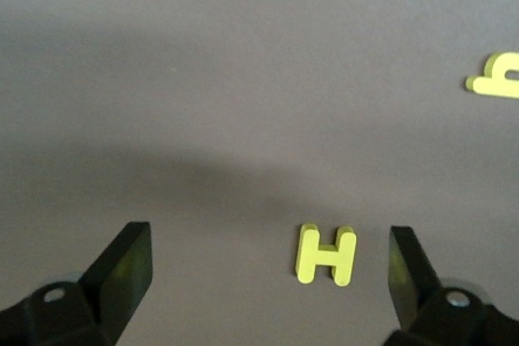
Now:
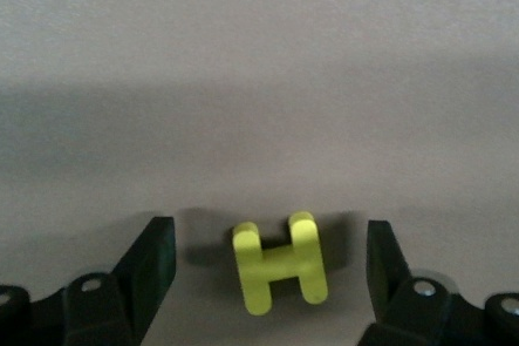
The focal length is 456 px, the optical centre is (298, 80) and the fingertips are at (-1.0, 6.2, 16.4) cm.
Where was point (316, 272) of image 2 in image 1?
[348, 265]
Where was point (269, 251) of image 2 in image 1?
[322, 245]
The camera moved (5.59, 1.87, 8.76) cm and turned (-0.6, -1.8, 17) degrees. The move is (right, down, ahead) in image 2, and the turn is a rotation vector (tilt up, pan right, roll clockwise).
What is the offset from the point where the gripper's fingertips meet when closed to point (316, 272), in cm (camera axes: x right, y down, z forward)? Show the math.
Match in image 1: (348, 265)
Lens distortion: small
With the camera's turn undone = (348, 265) rotated by (0.6, 1.8, -17) degrees = (414, 236)
Parallax in x = 414 - 316 = 98 px
Pixels from centre = 414 - 298 = 116 px
Depth = (focal length * move right - pixels from centre * move ahead) / parallax = (456 * 5.59 - 116 * 8.76) / 98 = (2549.04 - 1016.16) / 98 = 1532.88 / 98 = 15.6 cm
Right of the camera = (x - centre x) * depth / focal length = (316 - 298) * 15.6 / 456 = 0.6 cm
Down from the camera = (y - centre y) * depth / focal length = (272 - 80) * 15.6 / 456 = 6.6 cm
From the fingertips = (right, down, depth) - fingertips = (0.6, 6.6, 15.6) - (-1.0, 6.2, 16.4) = (1.6, 0.4, -0.8) cm
Between the fingers? yes
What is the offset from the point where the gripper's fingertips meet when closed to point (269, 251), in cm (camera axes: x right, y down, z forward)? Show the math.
Match in image 1: (322, 245)
Lens distortion: small
With the camera's turn undone = (322, 245) rotated by (0.6, 1.8, -17) degrees = (383, 224)
Parallax in x = 383 - 269 = 114 px
Pixels from centre = 383 - 298 = 85 px
Depth = (focal length * move right - pixels from centre * move ahead) / parallax = (456 * 5.59 - 85 * 8.76) / 114 = (2549.04 - 744.6) / 114 = 1804.44 / 114 = 15.8 cm
Right of the camera = (x - centre x) * depth / focal length = (269 - 298) * 15.8 / 456 = -1.0 cm
Down from the camera = (y - centre y) * depth / focal length = (251 - 80) * 15.8 / 456 = 5.9 cm
From the fingertips = (right, down, depth) - fingertips = (-1.0, 5.9, 15.8) - (-1.0, 6.2, 16.4) = (0.0, -0.3, -0.6) cm
Between the fingers? yes
